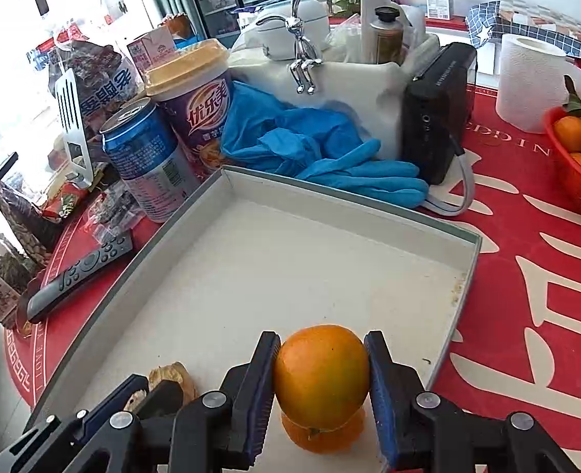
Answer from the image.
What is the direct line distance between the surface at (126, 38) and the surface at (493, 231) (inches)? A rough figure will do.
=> I'd say 120 inches.
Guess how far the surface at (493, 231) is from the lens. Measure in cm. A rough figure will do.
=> Its depth is about 20 centimetres.
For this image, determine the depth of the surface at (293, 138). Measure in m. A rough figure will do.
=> The surface at (293, 138) sits about 0.24 metres away.
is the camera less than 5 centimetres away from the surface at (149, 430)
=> Nope
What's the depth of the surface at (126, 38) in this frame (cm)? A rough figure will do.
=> That's 210 centimetres.
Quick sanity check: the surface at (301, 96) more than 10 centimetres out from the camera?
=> Yep
